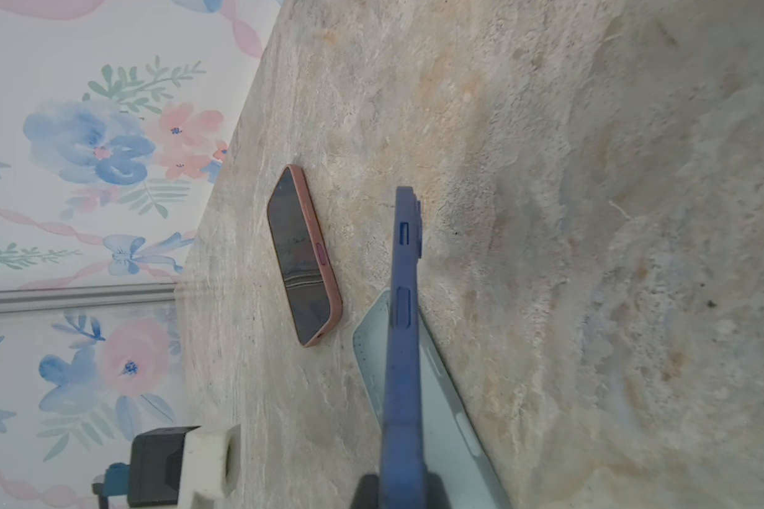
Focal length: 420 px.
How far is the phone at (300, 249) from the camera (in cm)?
38.0
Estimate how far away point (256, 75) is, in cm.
47.5
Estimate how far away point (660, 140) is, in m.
0.156
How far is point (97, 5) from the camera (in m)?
0.404
